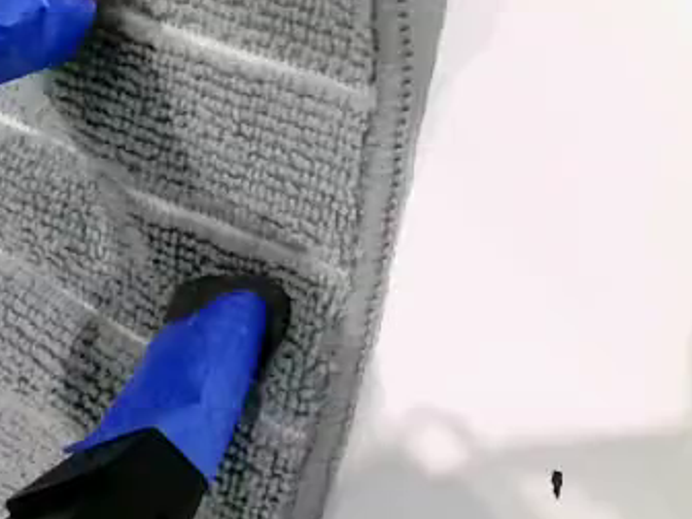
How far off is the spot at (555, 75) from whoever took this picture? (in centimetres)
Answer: Around 10.7 cm.
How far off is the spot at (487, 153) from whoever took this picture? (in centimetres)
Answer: Around 11.3 cm.
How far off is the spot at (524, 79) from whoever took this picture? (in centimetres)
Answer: Around 10.9 cm.
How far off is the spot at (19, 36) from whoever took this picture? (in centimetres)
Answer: Around 10.9 cm.
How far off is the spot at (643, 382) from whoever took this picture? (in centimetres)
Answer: Around 11.3 cm.
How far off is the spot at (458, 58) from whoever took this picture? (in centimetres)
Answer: Around 11.1 cm.
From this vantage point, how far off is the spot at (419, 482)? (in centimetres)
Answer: Around 13.3 cm.
